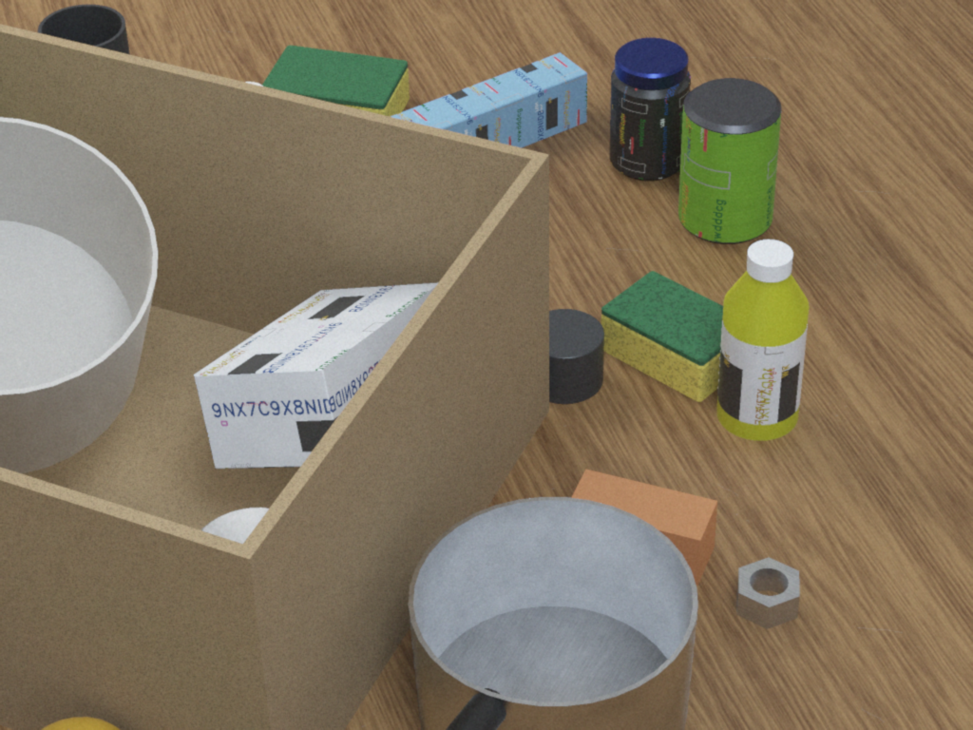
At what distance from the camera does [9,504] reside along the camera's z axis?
120.5 cm

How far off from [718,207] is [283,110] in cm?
37.6

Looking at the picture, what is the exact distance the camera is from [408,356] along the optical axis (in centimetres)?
128.2

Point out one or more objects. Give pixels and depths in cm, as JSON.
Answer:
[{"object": "bottle", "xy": [762, 346], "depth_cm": 148.2}, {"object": "can", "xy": [729, 160], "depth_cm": 165.5}]

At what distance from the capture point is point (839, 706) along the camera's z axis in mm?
1349

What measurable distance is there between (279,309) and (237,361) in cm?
21.6

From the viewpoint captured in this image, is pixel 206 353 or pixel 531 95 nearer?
pixel 206 353

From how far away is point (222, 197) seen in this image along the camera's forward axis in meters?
1.559

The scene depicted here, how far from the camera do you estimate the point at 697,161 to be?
1669 millimetres

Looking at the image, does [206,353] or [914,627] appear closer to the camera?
[914,627]

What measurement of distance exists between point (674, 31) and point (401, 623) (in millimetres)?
758

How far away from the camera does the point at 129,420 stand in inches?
61.44

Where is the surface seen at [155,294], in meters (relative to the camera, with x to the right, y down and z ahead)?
(-0.248, -0.053, 1.652)

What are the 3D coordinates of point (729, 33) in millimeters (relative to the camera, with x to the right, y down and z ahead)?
(215, -293, 1948)

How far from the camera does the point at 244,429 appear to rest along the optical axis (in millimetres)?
1379

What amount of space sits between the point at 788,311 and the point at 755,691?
0.871 feet

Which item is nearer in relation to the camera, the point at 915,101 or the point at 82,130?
the point at 82,130

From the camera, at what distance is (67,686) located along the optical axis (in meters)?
1.292
